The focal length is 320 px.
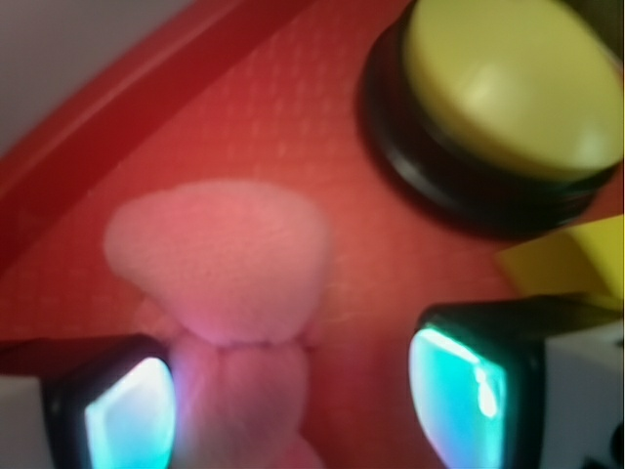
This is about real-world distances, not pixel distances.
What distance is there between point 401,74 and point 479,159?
3.1 cm

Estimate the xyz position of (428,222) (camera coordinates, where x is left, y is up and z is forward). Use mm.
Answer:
(-41, 5, 101)

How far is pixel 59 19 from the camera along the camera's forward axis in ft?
0.250

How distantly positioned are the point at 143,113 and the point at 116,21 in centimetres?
2.7

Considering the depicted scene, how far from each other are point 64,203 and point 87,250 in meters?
0.016

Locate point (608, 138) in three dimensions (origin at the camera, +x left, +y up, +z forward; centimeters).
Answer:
(-8.0, 2.6, 7.3)

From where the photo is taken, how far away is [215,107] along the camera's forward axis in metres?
0.106

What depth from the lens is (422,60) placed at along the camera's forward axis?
0.258 ft

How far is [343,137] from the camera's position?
0.349ft

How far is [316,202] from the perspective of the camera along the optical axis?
0.327ft

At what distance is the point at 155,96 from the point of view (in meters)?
0.098

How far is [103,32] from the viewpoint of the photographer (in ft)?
0.286

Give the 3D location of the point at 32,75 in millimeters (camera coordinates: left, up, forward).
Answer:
(72, 44, 79)

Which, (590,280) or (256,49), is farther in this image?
(256,49)

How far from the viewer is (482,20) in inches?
2.99

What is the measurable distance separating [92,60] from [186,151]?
3.8cm

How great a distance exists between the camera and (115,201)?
96mm

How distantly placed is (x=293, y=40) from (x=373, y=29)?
0.032 meters

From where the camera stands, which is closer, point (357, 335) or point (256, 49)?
point (357, 335)

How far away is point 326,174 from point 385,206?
0.021 m

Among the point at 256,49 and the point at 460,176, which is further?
the point at 256,49
